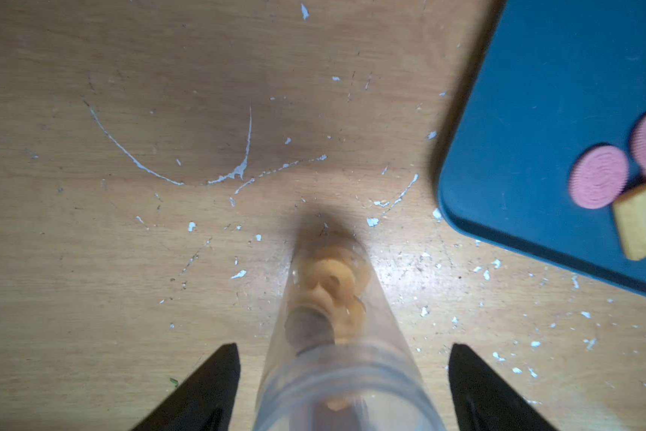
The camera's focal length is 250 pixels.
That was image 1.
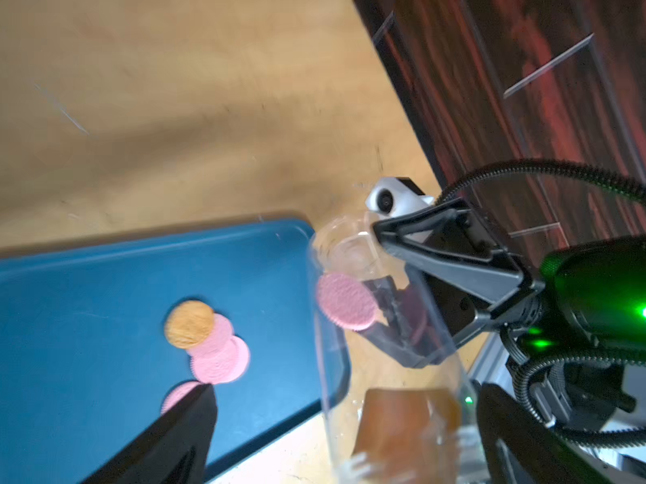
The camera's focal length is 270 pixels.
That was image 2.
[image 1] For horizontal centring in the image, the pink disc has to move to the left.
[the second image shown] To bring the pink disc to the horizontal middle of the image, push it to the right.
